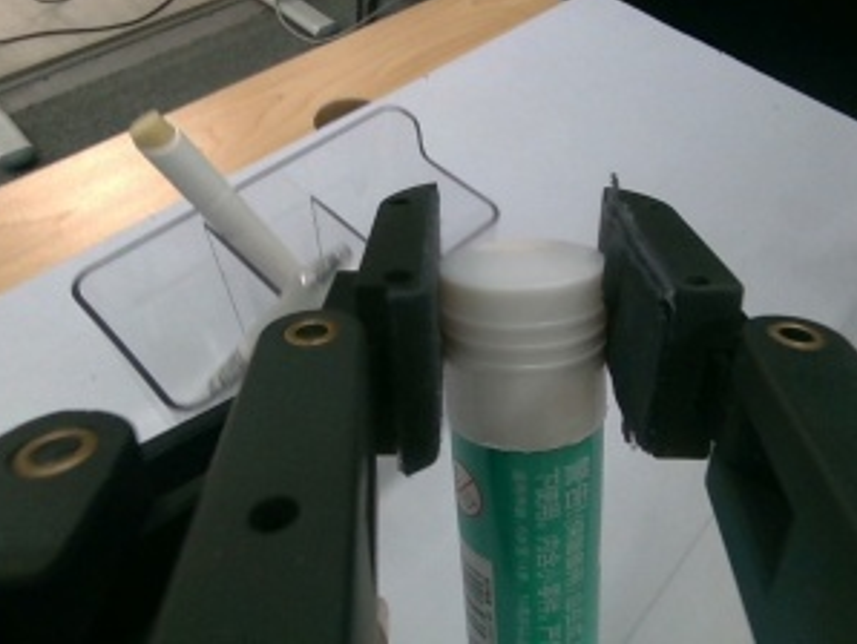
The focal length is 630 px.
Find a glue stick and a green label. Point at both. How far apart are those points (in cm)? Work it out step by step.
Glue stick: pixel (521, 303), depth ≈ 9.5 cm
Green label: pixel (524, 493), depth ≈ 9.9 cm
Difference in the image plane ≈ 3.0 cm
Depth difference = 9.9 − 9.5 = 0.4 cm
Total distance = √(difference in the image plane² + depth difference²) = √(3.0² + 0.4²) = 3.0 cm
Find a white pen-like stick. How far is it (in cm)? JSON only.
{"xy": [171, 150], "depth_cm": 17.5}
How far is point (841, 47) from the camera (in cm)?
90.5
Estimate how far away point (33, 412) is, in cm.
25.6
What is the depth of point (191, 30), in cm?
154.5
